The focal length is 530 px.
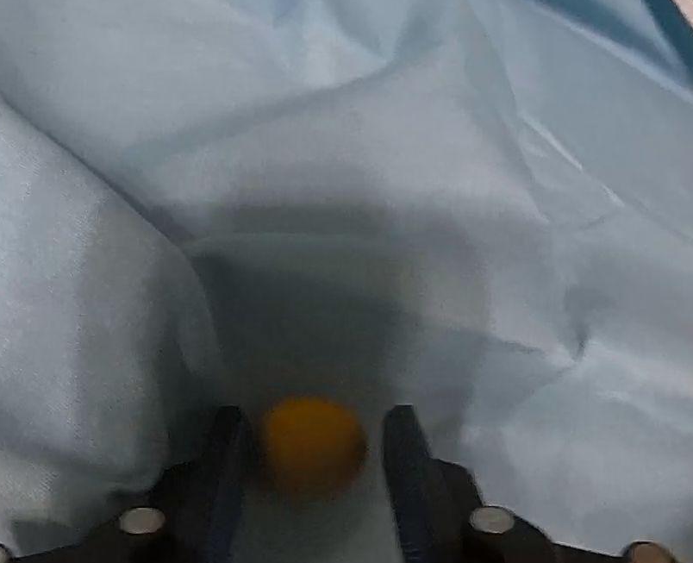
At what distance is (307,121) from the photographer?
0.495 feet

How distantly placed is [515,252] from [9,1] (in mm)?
196

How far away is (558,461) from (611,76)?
26.4cm

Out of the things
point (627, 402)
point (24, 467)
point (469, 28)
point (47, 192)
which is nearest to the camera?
point (24, 467)

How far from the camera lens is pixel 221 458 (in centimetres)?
9.5

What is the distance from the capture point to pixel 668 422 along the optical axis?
0.156 m

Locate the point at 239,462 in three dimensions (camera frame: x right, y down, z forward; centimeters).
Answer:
(-2.1, 3.6, 9.9)

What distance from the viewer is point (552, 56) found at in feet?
0.899

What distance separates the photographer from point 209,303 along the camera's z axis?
11.8 cm

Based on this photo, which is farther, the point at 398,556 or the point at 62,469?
the point at 398,556

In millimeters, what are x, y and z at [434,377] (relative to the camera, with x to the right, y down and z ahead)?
(22, 24, 132)

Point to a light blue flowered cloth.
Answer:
[322, 80]

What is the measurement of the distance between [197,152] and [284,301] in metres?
0.054

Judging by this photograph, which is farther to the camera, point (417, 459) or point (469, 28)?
point (469, 28)

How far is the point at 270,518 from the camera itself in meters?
0.120

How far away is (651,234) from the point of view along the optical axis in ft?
0.725

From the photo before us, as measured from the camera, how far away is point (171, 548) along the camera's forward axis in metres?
0.072

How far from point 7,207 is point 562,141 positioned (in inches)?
8.62
